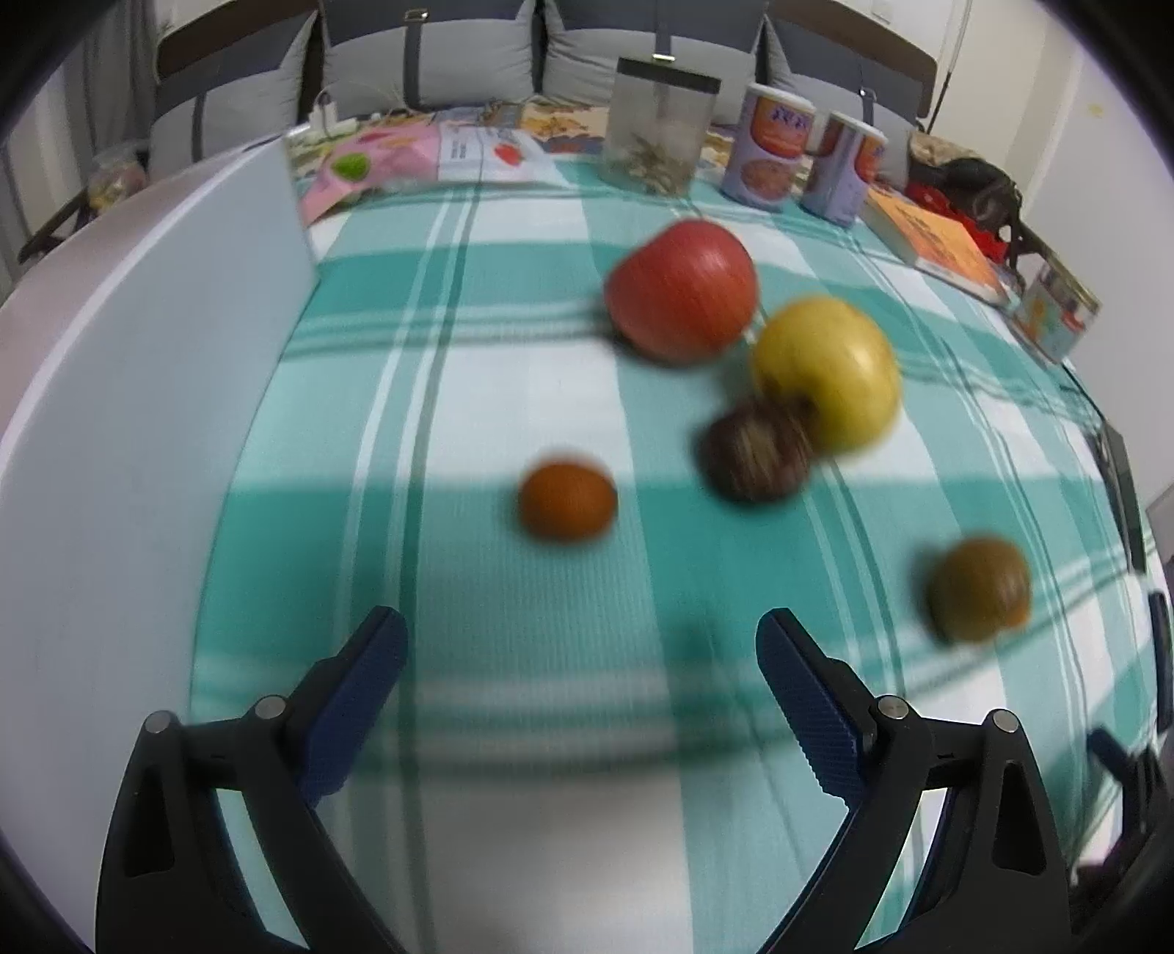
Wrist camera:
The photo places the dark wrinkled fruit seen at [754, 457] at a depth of 6in.
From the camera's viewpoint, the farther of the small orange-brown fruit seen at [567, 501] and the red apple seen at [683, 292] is the red apple.
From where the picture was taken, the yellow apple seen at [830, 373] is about 6in away.
